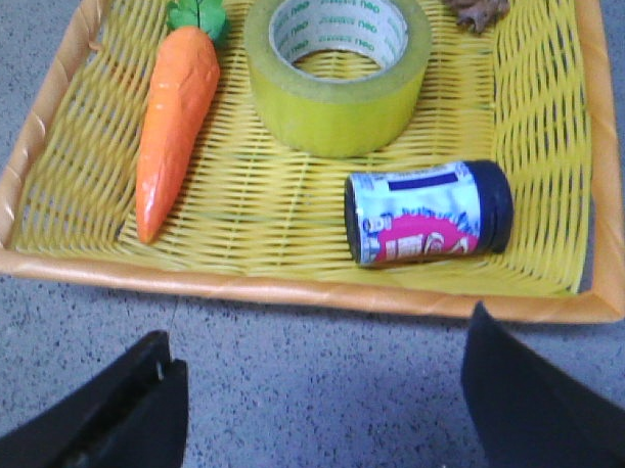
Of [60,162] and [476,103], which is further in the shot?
[476,103]

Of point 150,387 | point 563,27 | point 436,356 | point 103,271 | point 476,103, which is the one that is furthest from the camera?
point 476,103

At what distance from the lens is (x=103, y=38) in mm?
310

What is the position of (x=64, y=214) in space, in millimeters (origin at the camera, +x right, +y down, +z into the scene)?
(-129, -10, 263)

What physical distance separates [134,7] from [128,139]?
0.10 metres

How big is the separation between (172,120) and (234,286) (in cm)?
13.1

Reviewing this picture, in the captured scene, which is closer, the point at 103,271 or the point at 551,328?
the point at 103,271

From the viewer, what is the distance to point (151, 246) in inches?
11.34

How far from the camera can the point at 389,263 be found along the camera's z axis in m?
0.27

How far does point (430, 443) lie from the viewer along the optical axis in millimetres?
249

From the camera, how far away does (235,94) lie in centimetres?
34.5

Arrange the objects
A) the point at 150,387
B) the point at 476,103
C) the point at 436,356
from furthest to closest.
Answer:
the point at 476,103 → the point at 436,356 → the point at 150,387

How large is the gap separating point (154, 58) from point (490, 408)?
0.32 m

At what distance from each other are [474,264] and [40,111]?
0.24 meters

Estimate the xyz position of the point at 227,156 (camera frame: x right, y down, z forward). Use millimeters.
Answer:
(-54, -49, 319)

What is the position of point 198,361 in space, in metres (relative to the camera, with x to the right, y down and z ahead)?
(-0.060, 0.068, 0.270)

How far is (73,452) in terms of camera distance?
2.78 inches

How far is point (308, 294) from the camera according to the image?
0.701 ft

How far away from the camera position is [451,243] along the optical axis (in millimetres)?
252

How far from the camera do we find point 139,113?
1.044ft

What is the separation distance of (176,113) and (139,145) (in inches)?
1.13

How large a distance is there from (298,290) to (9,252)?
129 mm
